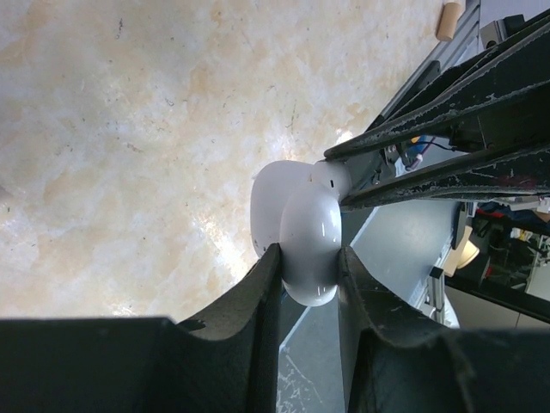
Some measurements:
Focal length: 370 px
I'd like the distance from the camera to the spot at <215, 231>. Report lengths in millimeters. 320 mm.
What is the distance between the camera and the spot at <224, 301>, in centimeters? 9.1 cm.
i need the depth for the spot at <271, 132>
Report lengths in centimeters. 34.0 cm.
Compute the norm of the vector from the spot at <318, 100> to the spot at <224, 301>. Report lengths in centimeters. 32.1 cm.
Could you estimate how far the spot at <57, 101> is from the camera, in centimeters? 21.0 cm.
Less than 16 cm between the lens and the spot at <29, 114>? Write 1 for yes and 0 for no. 0
